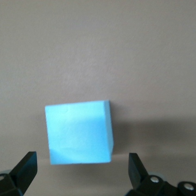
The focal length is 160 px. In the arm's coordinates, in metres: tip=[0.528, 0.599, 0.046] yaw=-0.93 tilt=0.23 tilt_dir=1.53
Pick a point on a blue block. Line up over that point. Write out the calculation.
Blue block: pixel (79, 133)
Where the gripper would land: (84, 156)
Error right in the picture ≈ 0.000 m
Error up in the picture ≈ 0.026 m
Picture right, in the arm's axes = (cos(yaw), sin(yaw)) = (cos(-0.93), sin(-0.93)) = (0.598, -0.802)
Picture up, in the arm's axes = (-sin(yaw), cos(yaw)) = (0.802, 0.598)
Move = error right × picture right + error up × picture up = 0.000 × (0.598, -0.802) + 0.026 × (0.802, 0.598) = (0.021, 0.016) m
New position = tip + move = (0.528, 0.599) + (0.021, 0.016) = (0.549, 0.615) m
Length of the move = √(0.021² + 0.016²) = 0.026 m
Lined up already (within 0.02 m)? 0.026 ≥ 0.02, so no
